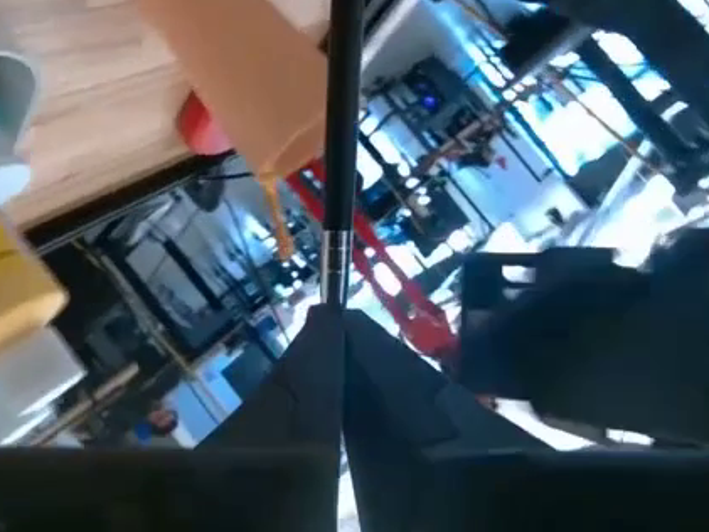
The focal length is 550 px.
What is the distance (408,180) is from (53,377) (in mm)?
4593

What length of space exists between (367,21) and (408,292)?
286mm

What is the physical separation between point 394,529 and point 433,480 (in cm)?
1.8

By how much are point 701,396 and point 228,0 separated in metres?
0.276

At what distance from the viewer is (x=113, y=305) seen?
91.19 inches

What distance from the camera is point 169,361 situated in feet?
9.019

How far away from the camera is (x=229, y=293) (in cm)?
350.2

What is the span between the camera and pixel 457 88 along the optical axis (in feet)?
15.807

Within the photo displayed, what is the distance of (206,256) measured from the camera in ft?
11.649

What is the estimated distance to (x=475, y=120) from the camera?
478.6 cm

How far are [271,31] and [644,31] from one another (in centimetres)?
30.6

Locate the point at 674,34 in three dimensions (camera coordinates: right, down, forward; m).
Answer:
(0.239, -0.174, 0.433)

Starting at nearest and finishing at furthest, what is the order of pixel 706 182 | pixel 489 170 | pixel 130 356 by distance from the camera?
pixel 706 182, pixel 130 356, pixel 489 170

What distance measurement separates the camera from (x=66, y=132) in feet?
1.211

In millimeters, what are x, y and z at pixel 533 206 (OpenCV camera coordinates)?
(1478, -503, 4747)

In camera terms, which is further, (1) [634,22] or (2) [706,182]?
(2) [706,182]

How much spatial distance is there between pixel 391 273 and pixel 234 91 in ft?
0.901

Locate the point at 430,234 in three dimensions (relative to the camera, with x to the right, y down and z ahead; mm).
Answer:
(619, -262, 4678)

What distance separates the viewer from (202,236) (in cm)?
361.9

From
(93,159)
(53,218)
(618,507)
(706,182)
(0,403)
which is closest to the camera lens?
(618,507)

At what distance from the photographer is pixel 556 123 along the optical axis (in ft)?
15.493

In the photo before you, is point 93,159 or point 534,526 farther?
point 93,159

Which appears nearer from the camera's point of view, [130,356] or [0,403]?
[0,403]
